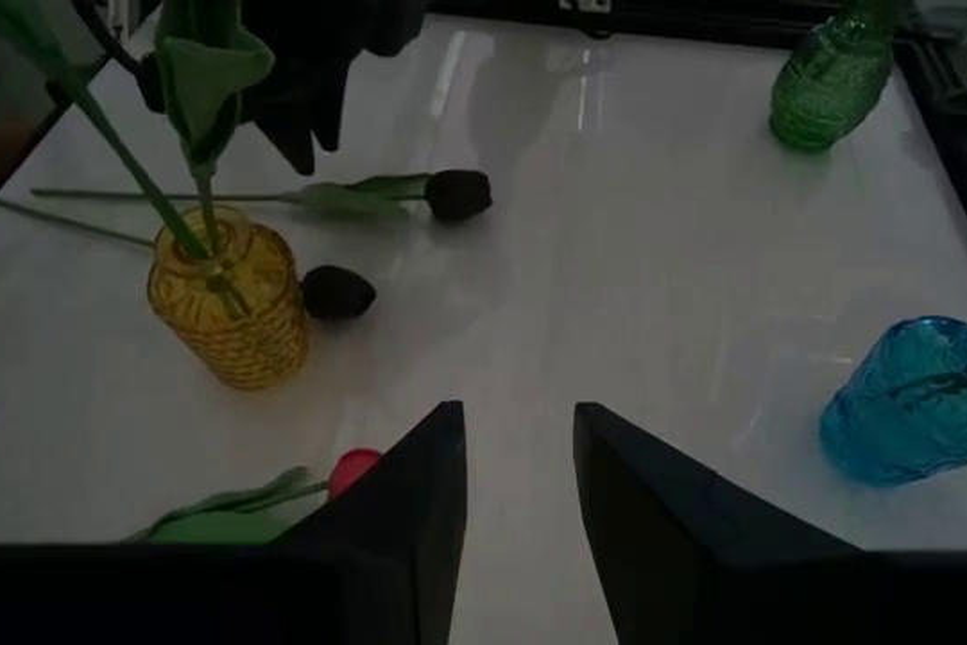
If every pixel's y is replaced by the image height minus y, which side of the yellow vase at column 222, row 298 does the blue vase at column 912, row 423 land on, right or left? Right.
If one person said the yellow vase at column 222, row 298 is left of the blue vase at column 912, row 423 and another said the blue vase at column 912, row 423 is left of the yellow vase at column 222, row 298, which claim would be wrong, the first claim or the second claim? The second claim.
